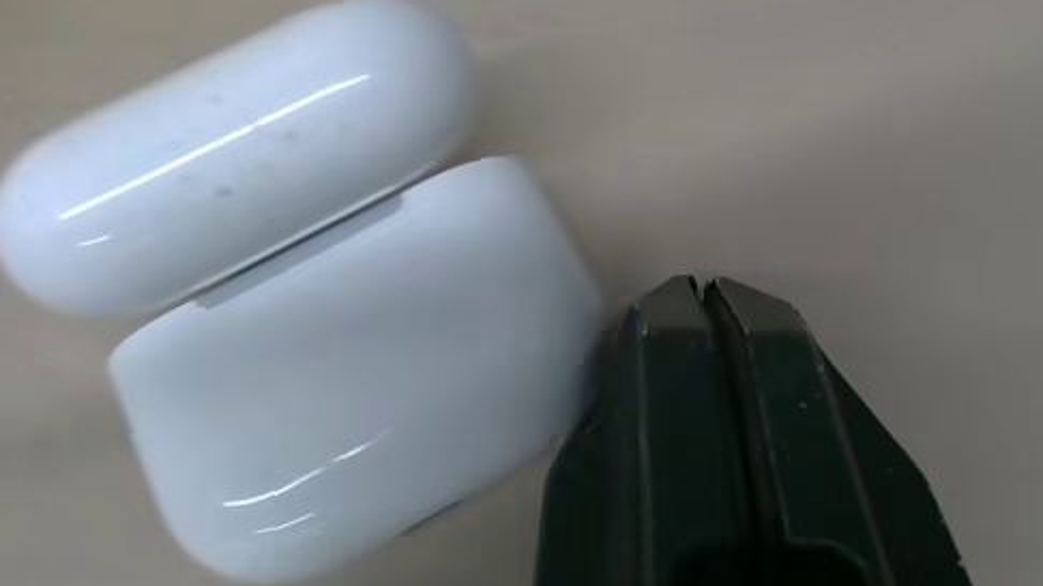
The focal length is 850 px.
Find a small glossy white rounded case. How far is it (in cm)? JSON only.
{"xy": [372, 353], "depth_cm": 8.6}
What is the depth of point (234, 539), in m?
0.08
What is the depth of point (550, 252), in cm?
9.1
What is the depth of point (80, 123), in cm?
8.8
